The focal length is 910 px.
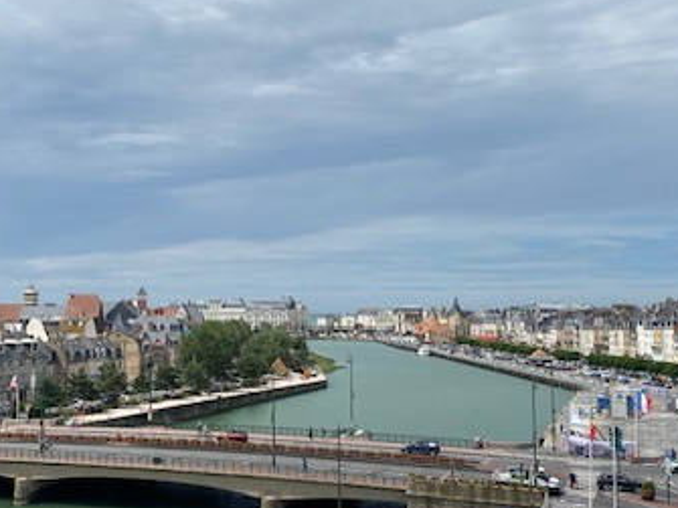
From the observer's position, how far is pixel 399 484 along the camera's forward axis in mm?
56487

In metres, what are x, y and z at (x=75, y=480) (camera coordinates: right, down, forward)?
(-21.40, 18.46, 72.68)

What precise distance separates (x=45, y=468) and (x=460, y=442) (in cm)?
3494

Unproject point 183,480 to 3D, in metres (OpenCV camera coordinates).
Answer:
(-10.61, 15.39, 61.32)

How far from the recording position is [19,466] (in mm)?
67309

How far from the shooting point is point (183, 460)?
2491 inches

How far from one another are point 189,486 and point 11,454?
14.1 m

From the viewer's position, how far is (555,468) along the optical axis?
68.0 meters

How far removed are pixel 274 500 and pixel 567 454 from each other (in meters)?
28.2

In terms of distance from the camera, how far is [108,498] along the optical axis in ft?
227

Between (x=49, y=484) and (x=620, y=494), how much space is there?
42461 mm

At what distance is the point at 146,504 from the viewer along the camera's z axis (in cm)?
6683

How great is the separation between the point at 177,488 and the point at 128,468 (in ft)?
32.6

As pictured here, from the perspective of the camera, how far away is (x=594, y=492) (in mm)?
57717

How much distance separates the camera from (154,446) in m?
73.9

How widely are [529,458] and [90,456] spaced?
110 feet

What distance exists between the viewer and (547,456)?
245 feet

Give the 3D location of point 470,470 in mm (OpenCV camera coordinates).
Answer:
(8572, 14345, 61641)
